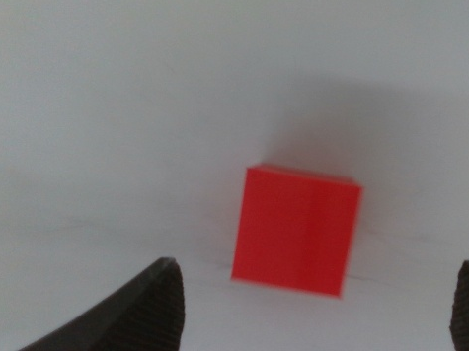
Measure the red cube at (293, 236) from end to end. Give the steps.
Physical size ≈ 4.8 cm
Opposite edges: (285, 287), (305, 173)
Size in pixels = √((305 - 285)² + (287 - 173)²) = 116 px
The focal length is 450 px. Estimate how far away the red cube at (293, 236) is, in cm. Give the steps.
Depth = focal length × physical size / size in pixels = 450 × 4.8 / 116 = 18.6 cm
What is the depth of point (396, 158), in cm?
24.4
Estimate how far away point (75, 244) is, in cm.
25.5
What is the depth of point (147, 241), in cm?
25.3
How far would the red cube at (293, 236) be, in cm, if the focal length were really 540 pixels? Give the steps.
Depth = focal length × physical size / size in pixels = 540 × 4.8 / 116 = 22.3 cm
